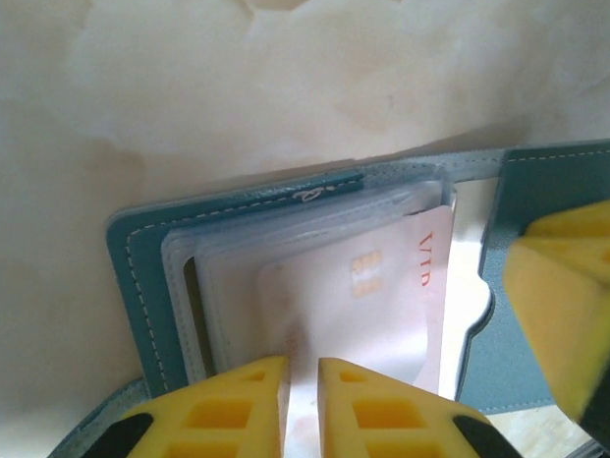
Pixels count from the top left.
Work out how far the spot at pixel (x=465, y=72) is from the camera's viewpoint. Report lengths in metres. Approximately 0.099 m.
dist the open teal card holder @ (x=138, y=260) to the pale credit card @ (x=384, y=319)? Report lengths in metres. Estimated: 0.061 m.
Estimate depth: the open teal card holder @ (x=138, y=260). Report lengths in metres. Depth: 0.078 m.
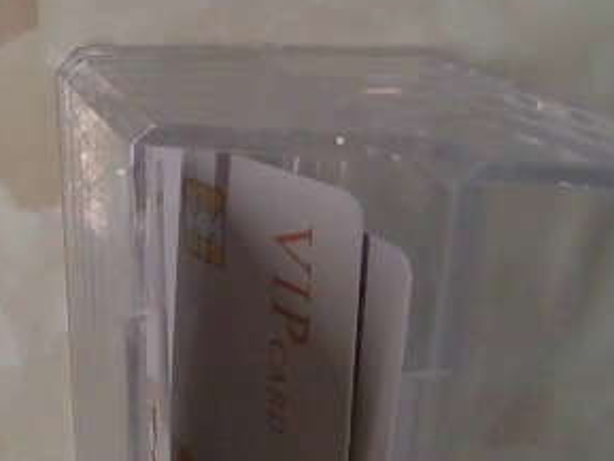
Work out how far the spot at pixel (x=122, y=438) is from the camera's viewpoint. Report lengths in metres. Approximately 0.159 m.
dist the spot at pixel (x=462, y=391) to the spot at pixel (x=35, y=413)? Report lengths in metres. Estimated: 0.081 m.
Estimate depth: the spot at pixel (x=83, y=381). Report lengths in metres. Depth: 0.154 m.
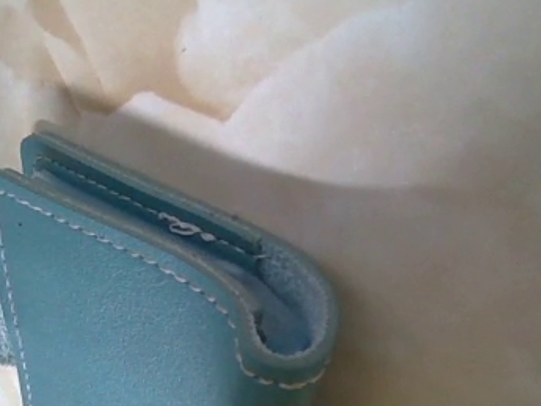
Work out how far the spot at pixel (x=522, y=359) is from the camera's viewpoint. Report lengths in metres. Approximately 0.071 m.
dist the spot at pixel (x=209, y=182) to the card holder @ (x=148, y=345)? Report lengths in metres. Estimated: 0.026 m.
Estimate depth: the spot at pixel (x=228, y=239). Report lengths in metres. Depth: 0.091 m.
